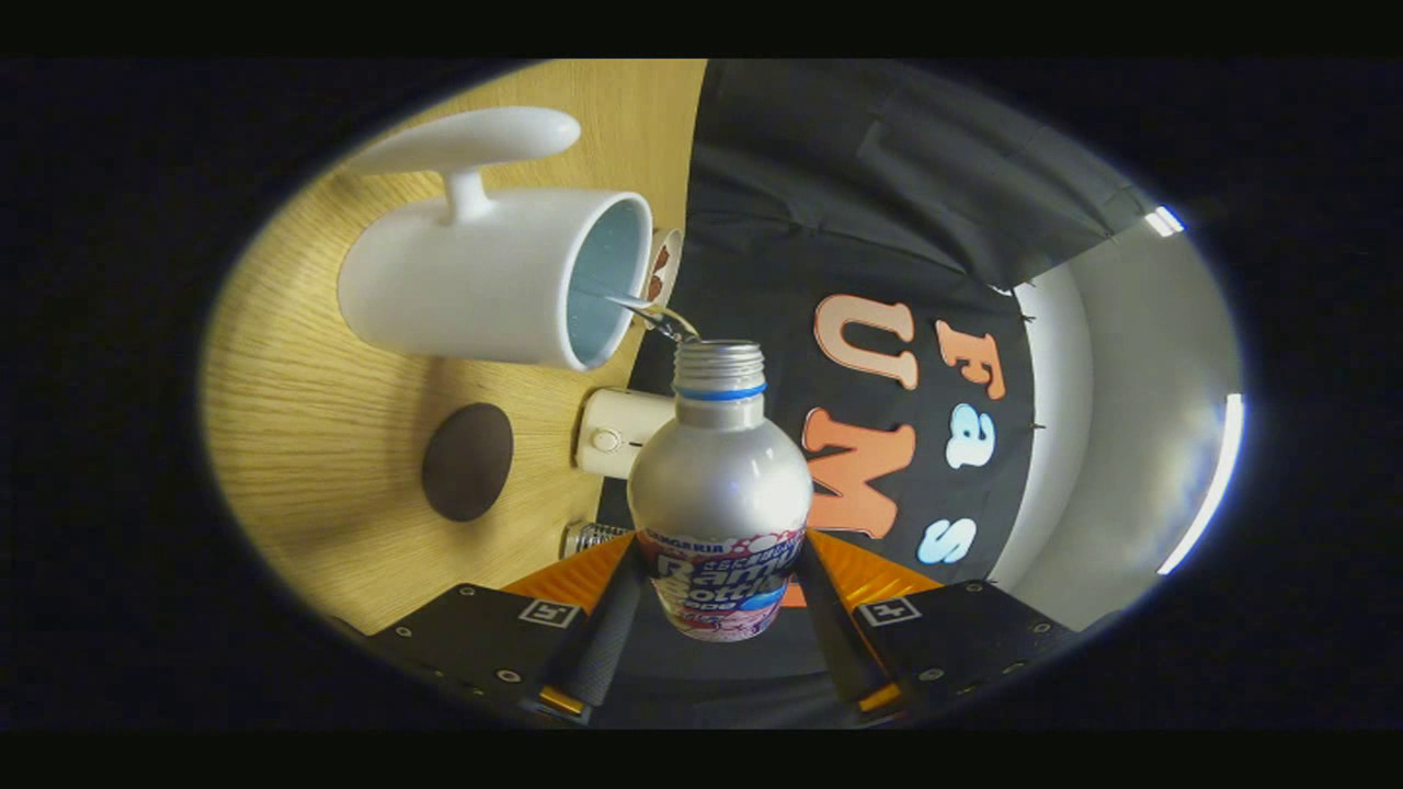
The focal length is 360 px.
The true width of the silver bottle at (718,480) is 2.4 inches.
The estimated depth of the silver bottle at (718,480) from the camera is 4.0 inches.
